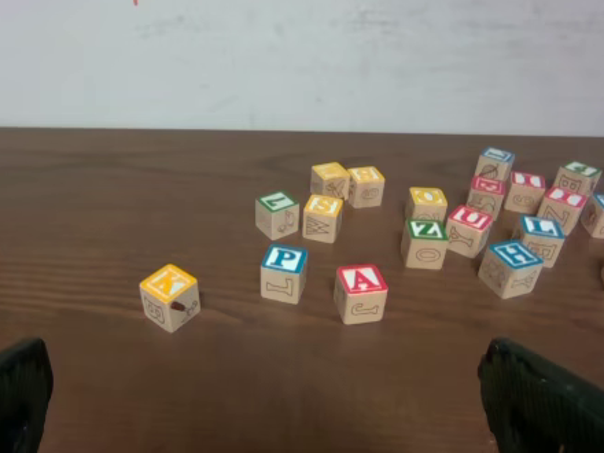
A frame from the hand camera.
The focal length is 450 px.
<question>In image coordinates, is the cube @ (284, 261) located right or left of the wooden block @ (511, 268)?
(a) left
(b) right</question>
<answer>a</answer>
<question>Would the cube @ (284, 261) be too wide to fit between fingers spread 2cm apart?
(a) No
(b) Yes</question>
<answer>b</answer>
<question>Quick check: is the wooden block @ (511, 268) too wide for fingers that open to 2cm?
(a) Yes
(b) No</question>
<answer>a</answer>
